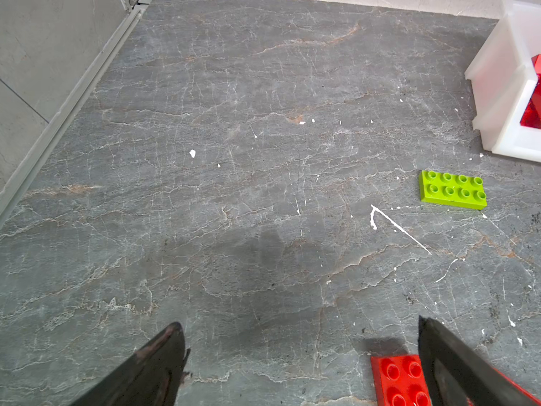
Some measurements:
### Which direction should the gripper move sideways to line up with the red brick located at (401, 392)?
right

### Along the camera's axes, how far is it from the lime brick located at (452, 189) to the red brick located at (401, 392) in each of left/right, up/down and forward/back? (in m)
left 0.086 / down 0.133 / back 0.083

